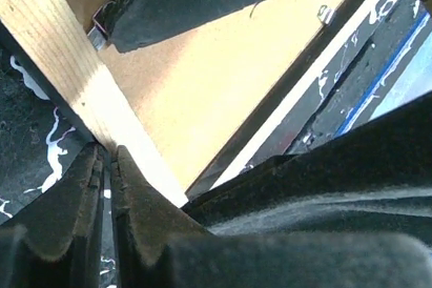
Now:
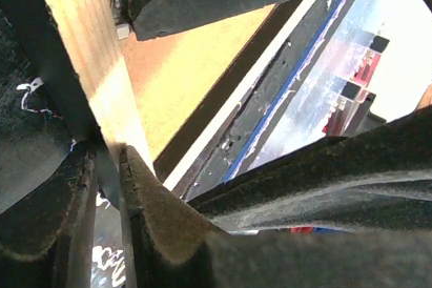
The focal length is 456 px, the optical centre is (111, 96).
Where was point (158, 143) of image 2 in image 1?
[247, 102]
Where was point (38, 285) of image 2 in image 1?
on the gripper
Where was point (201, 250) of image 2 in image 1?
on the gripper
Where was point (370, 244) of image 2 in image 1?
on the gripper
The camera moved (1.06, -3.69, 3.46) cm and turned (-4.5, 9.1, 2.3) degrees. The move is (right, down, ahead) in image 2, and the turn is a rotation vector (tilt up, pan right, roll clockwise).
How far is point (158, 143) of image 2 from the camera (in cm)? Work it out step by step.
Same point in image 1: (247, 102)
Lens distortion: small
With the camera's turn undone = (247, 102) rotated by (4.5, -9.1, -2.3) degrees = (171, 63)
Shift in y = 63 - 143 = -80 px
Pixels from centre = 63 - 96 = -33 px
Depth = (focal length * move down - pixels from centre * move ahead) / shift = (456 * (-3.69) - (-33) * 3.46) / (-80) = (-1682.64 - (-114.18)) / (-80) = -1568.46 / (-80) = 19.6 cm
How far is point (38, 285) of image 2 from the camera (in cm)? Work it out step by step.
Same point in image 1: it moves with the camera, so can't triangulate
Depth ≈ 4.8 cm
